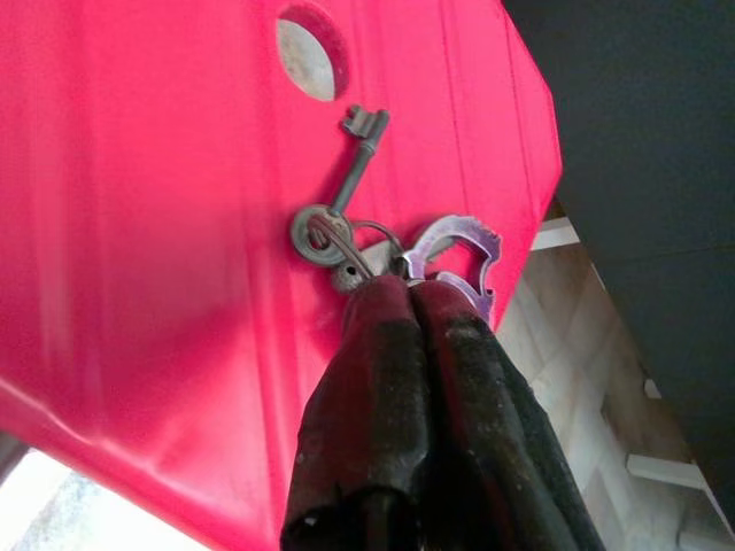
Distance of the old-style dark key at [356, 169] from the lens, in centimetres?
~15.2 cm
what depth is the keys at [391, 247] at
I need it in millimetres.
~160 mm
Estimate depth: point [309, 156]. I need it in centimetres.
~14.4 cm
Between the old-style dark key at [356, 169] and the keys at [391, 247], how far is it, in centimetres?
~2.9 cm
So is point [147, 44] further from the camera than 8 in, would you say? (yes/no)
No
